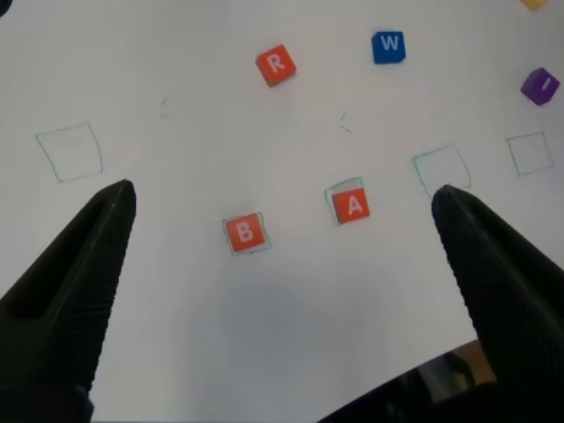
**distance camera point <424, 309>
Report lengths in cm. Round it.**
Looks like 43 cm.

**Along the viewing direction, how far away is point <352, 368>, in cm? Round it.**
Looks like 41 cm.

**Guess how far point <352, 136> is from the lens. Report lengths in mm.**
425 mm from the camera.

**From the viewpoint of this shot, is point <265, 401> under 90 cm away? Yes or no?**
yes

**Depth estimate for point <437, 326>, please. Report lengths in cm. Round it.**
Maybe 43 cm.

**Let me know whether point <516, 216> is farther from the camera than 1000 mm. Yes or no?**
no

